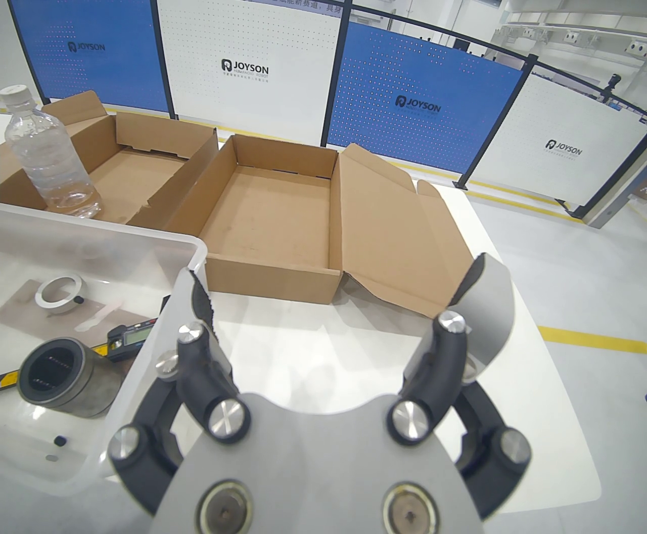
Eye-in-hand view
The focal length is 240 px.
| the surface at 487,183 → the surface at 488,195 length | 0.5 feet |
| the surface at 58,284 distance from lens | 0.9 feet |
| estimated 3D distance, the surface at 569,360 to the surface at 58,284 | 6.6 feet |
| Distance (the surface at 185,169, the surface at 572,205) | 12.2 feet |
